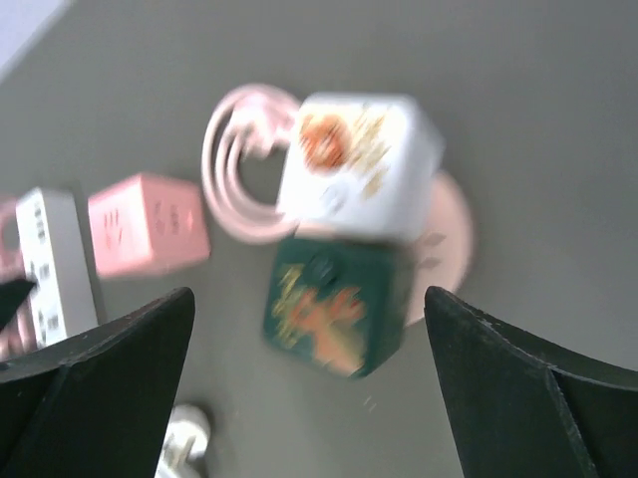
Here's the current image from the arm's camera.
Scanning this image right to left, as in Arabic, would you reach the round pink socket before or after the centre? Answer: before
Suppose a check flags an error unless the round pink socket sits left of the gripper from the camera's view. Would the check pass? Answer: no
